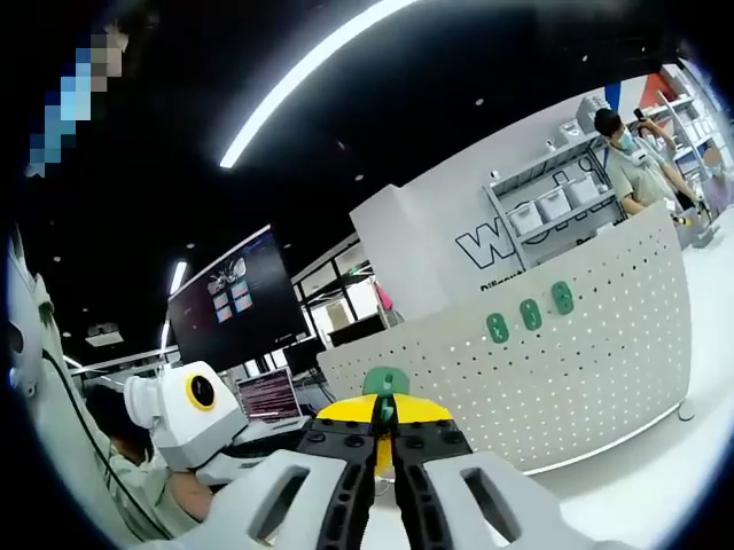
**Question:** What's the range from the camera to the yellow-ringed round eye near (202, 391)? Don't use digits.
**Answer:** Twelve centimetres.

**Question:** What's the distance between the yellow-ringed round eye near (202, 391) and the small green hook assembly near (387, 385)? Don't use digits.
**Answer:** Twelve centimetres.

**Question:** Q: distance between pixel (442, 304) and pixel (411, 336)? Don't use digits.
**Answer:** Two hundred thirty-nine centimetres.

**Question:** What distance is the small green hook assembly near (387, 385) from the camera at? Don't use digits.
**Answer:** Twelve centimetres.

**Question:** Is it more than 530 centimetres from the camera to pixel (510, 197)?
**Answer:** No.

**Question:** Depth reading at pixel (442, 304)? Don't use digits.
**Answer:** Two hundred sixty-eight centimetres.

